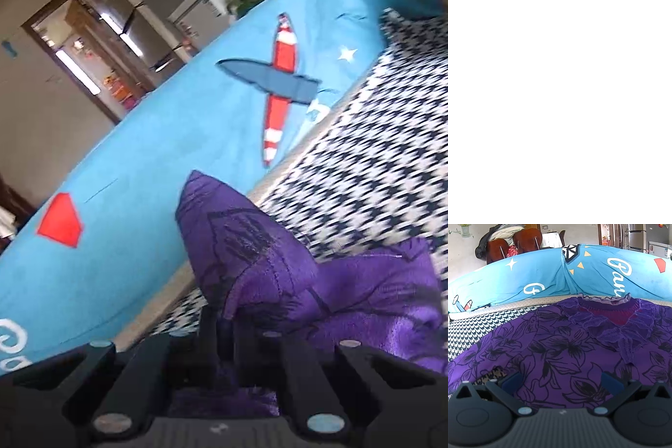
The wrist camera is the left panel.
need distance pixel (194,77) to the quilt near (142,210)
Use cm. 17.5cm
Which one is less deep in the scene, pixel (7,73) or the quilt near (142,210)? The quilt near (142,210)
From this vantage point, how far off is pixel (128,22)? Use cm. 212.6cm
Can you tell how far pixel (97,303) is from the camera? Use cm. 40.5cm
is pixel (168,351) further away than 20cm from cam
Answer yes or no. No
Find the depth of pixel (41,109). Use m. 3.618m
